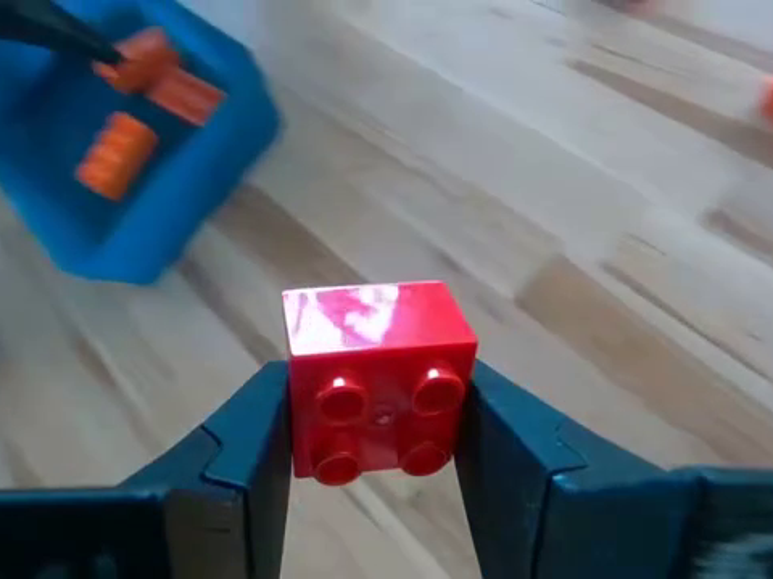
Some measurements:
Suppose something hits the orange brick at pixel (x=184, y=95) on the side opposite the red block at pixel (x=384, y=343). Does the orange brick at pixel (x=184, y=95) move right or left in the image?
=> right
To slide the red block at pixel (x=384, y=343) horizontally in the image until it touches the orange brick at pixel (x=184, y=95), which way does the red block at pixel (x=384, y=343) move, left or right?
=> left
